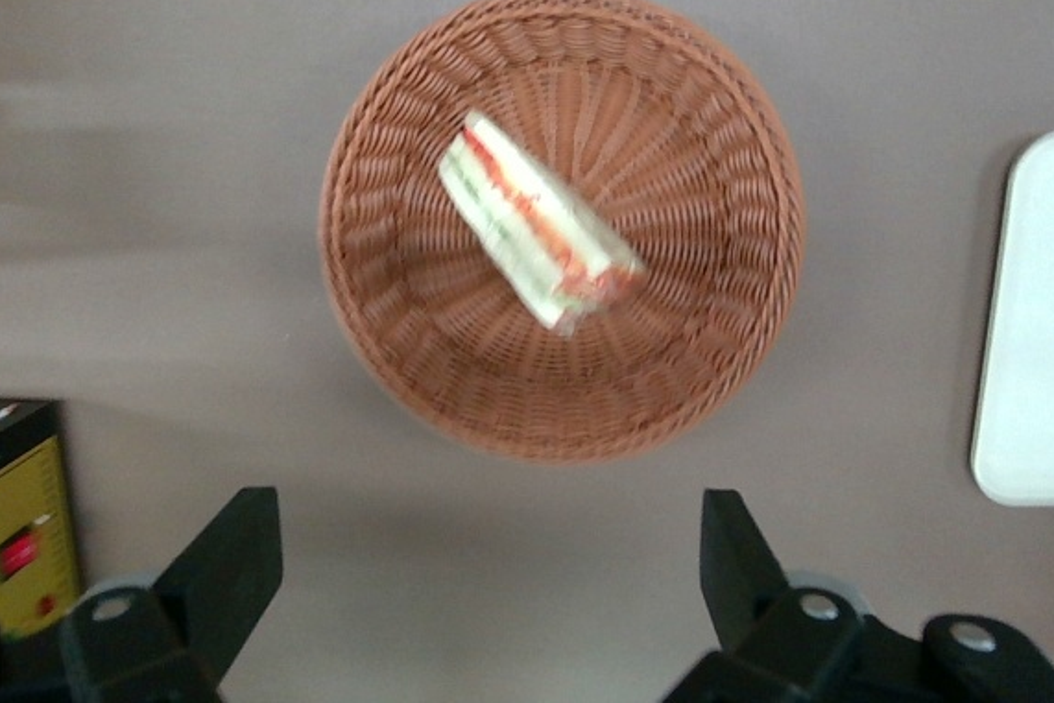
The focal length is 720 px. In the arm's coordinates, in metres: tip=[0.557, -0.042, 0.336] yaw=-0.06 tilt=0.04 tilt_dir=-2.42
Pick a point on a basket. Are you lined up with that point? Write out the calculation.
Basket: pixel (600, 80)
Where the gripper would land: (534, 293)
Error right in the image ≈ 0.040 m
Error up in the image ≈ 0.113 m
Image right, in the arm's axes = (cos(yaw), sin(yaw)) = (cos(-0.06), sin(-0.06)) = (0.998, -0.060)
Image up, in the arm's axes = (-sin(yaw), cos(yaw)) = (0.060, 0.998)
Move = error right * image right + error up * image up = 0.040 * (0.998, -0.060) + 0.113 * (0.060, 0.998) = (0.047, 0.110) m
New position = tip + move = (0.557, -0.042) + (0.047, 0.110) = (0.604, 0.068) m
Distance to move = sqrt(0.047^2 + 0.110^2) = 0.120 m
Lined up (within 0.02 m)? 0.120 >= 0.02, so no
